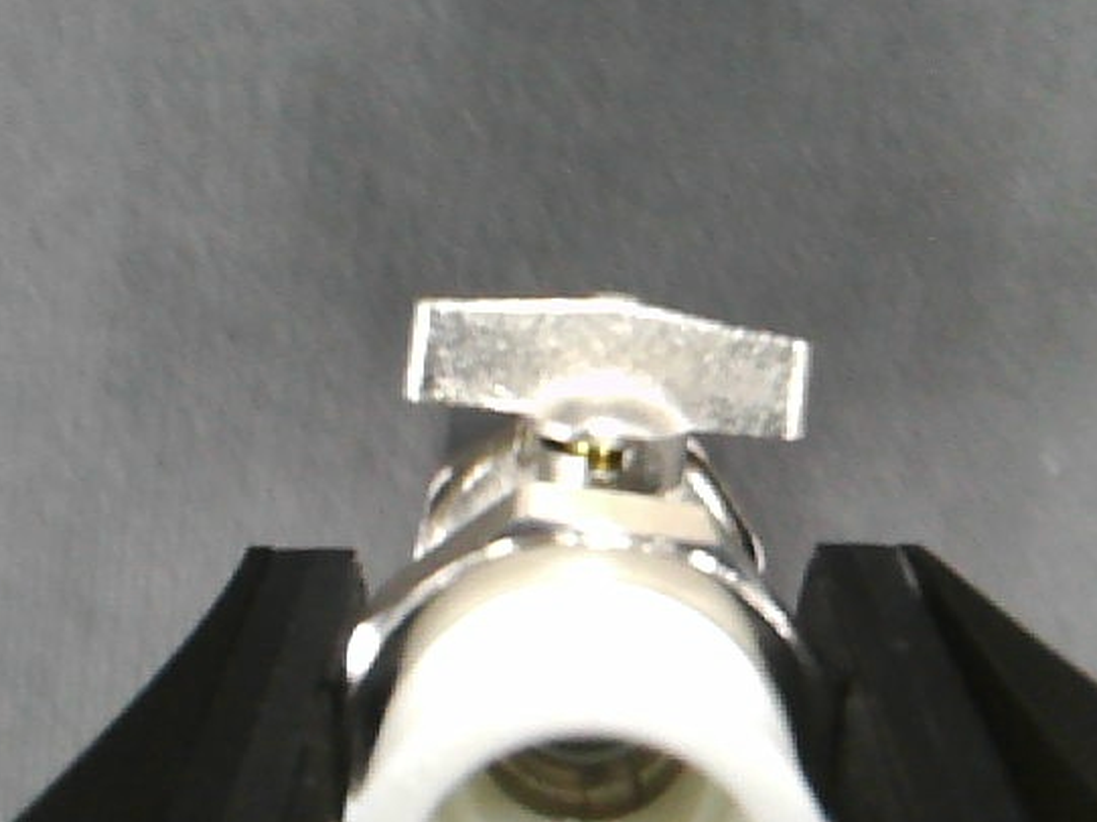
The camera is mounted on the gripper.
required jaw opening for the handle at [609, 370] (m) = 0.018
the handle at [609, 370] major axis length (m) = 0.050
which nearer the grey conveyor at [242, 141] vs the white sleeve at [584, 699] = white sleeve
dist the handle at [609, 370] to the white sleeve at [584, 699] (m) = 0.047
